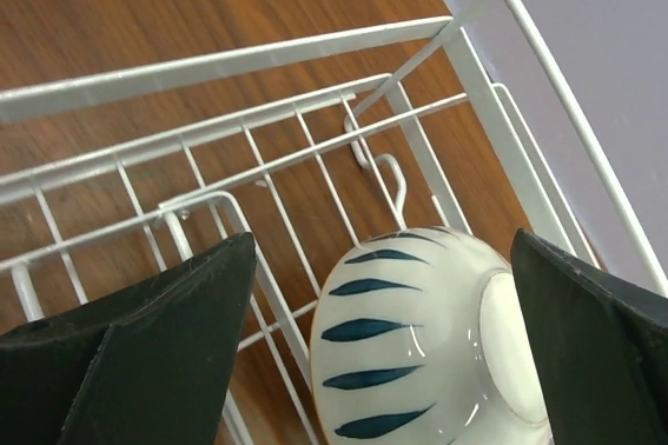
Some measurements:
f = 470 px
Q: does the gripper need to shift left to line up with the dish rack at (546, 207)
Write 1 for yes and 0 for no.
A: 0
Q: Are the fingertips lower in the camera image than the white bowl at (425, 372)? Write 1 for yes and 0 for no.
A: 0
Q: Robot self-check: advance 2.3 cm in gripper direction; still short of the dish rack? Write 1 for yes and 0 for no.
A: 1
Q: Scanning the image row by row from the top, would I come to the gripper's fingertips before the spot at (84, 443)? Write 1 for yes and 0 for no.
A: 1
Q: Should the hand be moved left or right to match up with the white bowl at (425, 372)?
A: right
